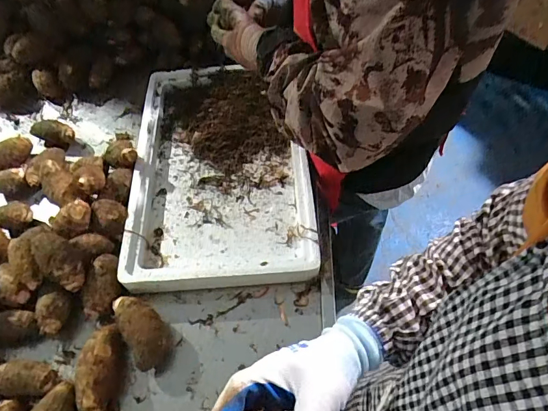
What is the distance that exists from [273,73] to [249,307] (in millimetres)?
339

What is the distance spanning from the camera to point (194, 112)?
2.692ft

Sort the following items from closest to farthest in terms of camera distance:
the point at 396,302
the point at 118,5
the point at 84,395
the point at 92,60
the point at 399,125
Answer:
the point at 396,302 < the point at 399,125 < the point at 84,395 < the point at 118,5 < the point at 92,60

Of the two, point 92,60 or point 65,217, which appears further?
point 92,60

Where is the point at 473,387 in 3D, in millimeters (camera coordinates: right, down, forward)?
(123, 112, 247)

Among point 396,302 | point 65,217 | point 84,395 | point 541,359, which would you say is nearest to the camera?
point 541,359

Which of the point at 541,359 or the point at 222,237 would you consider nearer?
the point at 541,359

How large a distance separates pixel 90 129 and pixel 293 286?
0.54m

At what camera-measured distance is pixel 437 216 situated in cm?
158.9

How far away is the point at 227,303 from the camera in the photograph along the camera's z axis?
62.1cm

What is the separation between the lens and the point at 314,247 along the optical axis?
0.61m

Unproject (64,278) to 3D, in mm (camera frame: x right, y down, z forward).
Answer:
(-298, 104, 586)

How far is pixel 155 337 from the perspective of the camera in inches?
21.80

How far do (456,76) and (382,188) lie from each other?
291 mm

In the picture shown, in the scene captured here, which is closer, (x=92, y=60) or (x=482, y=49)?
(x=482, y=49)

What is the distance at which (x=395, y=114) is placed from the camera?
0.44 metres

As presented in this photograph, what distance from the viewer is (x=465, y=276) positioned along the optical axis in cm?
38.6

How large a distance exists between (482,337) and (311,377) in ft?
0.47

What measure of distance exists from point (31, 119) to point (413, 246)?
1.30 m

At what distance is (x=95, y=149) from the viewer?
82.4 centimetres

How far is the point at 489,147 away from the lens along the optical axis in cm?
194.9

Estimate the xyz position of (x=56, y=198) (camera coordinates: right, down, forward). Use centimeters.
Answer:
(-36.6, -1.2, 69.9)

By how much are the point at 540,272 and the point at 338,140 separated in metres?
0.28
